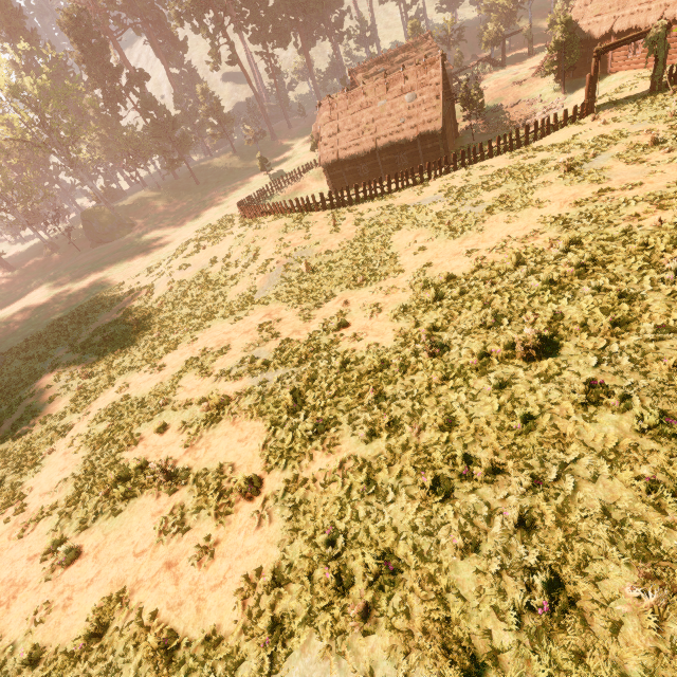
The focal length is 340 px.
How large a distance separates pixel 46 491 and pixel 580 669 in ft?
53.0

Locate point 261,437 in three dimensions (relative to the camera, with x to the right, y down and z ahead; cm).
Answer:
(-234, 302, 1033)

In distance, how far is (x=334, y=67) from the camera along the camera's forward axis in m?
72.4

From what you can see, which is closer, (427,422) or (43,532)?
(427,422)

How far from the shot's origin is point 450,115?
33.5 metres

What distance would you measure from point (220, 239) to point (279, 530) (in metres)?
24.8

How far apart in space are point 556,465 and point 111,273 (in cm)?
4366

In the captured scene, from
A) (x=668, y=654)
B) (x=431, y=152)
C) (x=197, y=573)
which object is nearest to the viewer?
(x=668, y=654)

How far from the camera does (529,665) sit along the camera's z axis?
13.1ft

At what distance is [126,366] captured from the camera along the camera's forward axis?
18.7m

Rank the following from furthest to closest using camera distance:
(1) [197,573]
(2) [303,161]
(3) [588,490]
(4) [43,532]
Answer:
(2) [303,161]
(4) [43,532]
(1) [197,573]
(3) [588,490]

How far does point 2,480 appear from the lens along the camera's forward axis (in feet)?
46.6

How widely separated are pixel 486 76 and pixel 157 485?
63.3 meters

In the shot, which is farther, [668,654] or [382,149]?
[382,149]

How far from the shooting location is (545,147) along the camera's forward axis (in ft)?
71.4

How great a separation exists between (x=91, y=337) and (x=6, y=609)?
1935cm

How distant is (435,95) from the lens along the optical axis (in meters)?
29.3

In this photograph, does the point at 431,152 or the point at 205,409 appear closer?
the point at 205,409

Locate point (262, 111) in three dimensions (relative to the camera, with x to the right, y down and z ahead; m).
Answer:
(-13.89, -41.66, 62.16)

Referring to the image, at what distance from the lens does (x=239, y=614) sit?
6500mm

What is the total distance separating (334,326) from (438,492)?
9.38 meters

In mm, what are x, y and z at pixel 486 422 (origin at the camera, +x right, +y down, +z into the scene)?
(3118, 1777, 7152)

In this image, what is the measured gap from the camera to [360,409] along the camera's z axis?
9469mm
